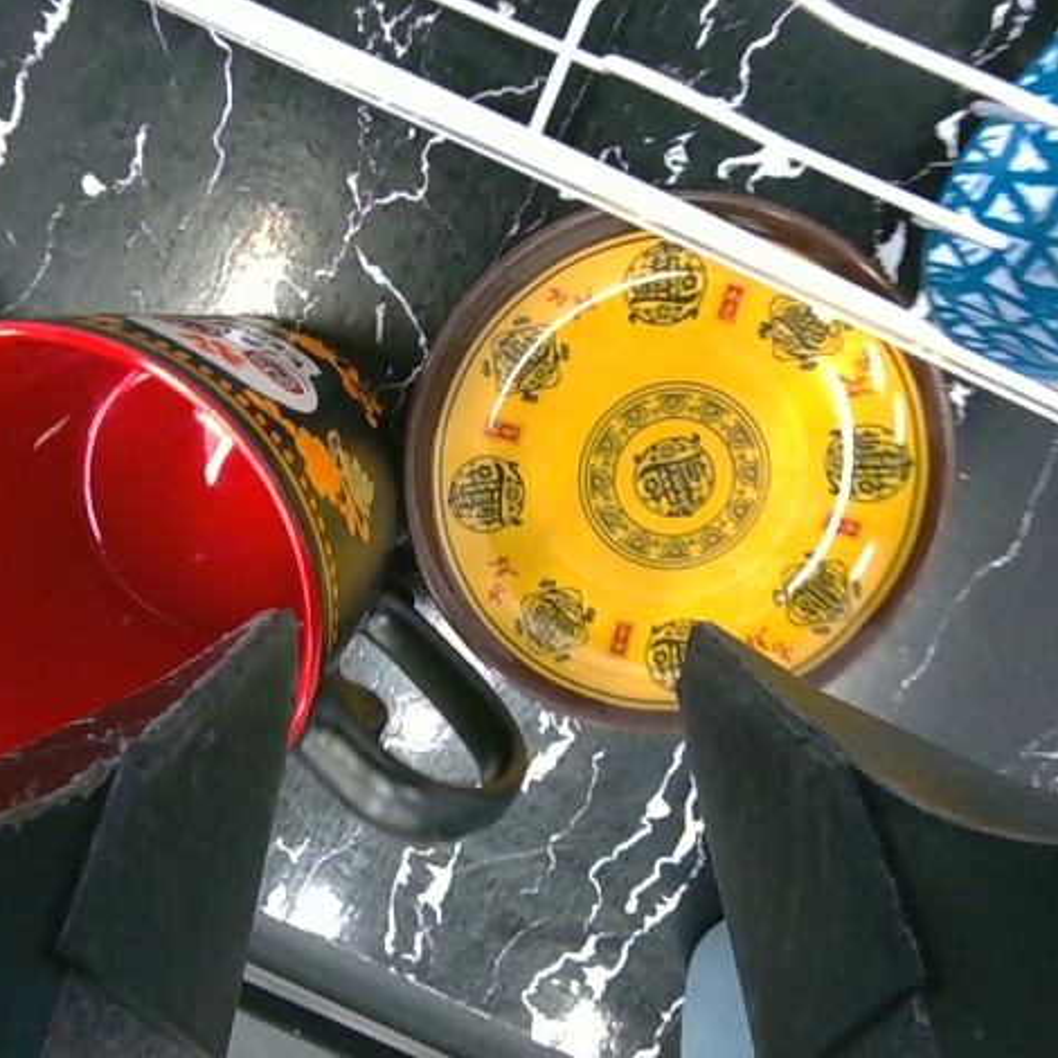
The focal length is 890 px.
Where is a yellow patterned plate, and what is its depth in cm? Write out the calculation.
Location: (651, 451)
Endpoints: (421, 382), (888, 602)
Apparent span = sqrt((888 - 421)**2 + (602 - 382)**2) = 516 px
Actual span ~ 14.9 cm
Distance = focal length * actual span / apparent span = 890 * 14.9 / 516 = 25.7 cm
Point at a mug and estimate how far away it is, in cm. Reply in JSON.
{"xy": [91, 494], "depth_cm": 24.3}
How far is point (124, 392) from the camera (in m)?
0.238
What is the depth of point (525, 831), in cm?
29.2
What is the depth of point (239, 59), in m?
0.241
